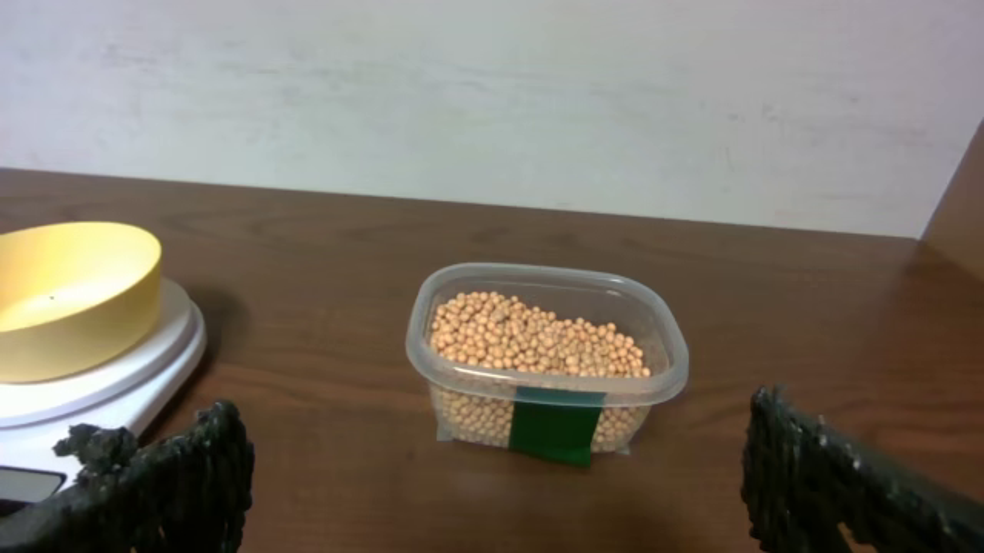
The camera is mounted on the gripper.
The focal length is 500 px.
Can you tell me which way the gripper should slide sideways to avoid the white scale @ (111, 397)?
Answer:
right
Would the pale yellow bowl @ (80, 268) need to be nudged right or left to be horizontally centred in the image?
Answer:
right
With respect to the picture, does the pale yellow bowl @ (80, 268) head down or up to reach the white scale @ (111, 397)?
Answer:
down
